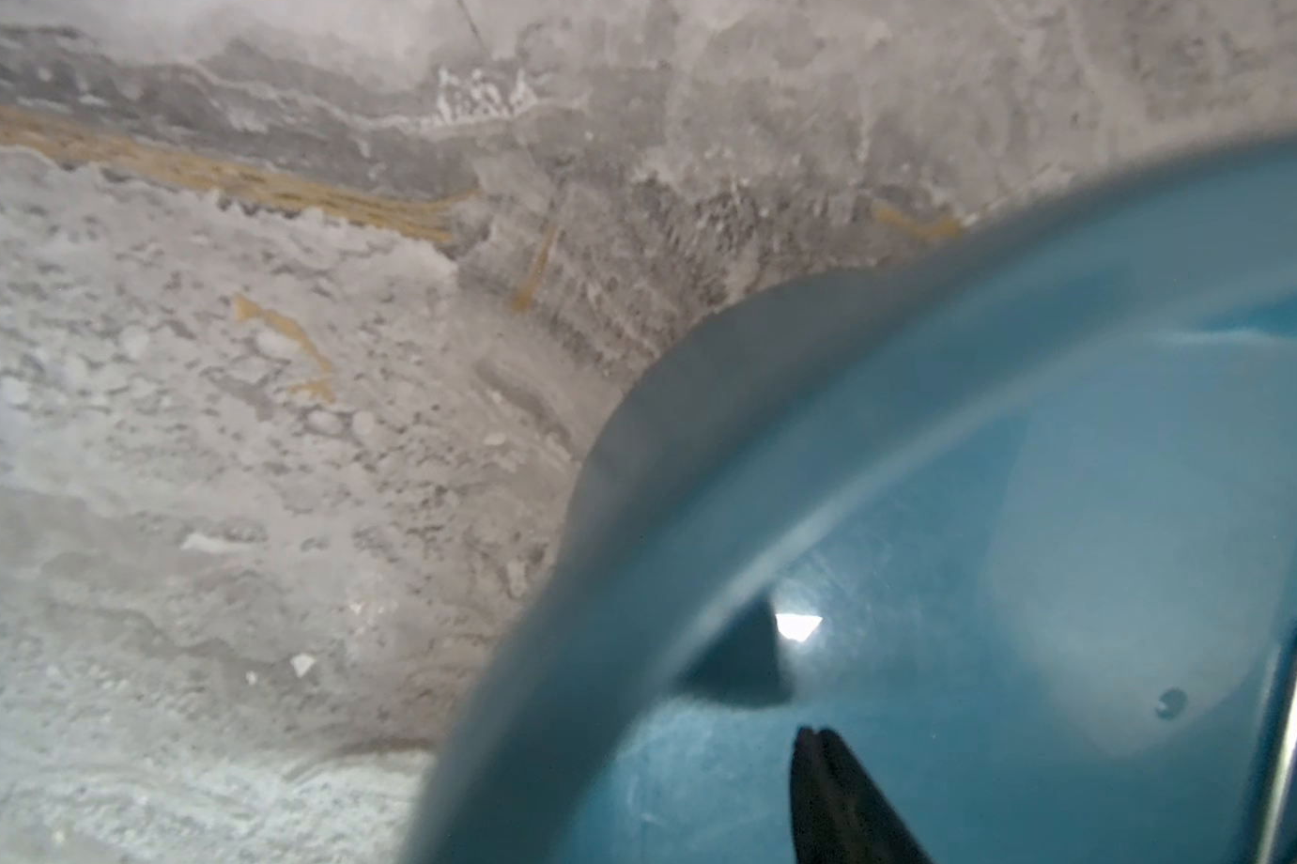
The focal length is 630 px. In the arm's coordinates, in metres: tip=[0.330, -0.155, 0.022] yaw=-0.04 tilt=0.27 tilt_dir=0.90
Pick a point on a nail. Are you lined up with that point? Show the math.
Nail: at (1288, 746)
Where the gripper would land: (664, 742)
Error right in the image ≈ 0.117 m
Error up in the image ≈ -0.016 m
Image right, in the arm's axes = (cos(yaw), sin(yaw)) = (cos(-0.04), sin(-0.04)) = (0.999, -0.040)
Image up, in the arm's axes = (-sin(yaw), cos(yaw)) = (0.040, 0.999)
Move = error right × image right + error up × image up = 0.117 × (0.999, -0.040) + (-0.016) × (0.040, 0.999) = (0.116, -0.021) m
New position = tip + move = (0.330, -0.155) + (0.116, -0.021) = (0.446, -0.176) m
Length of the move = √(0.116² + (-0.021)²) = 0.118 m
Lined up (within 0.02 m)? 0.118 ≥ 0.02, so no
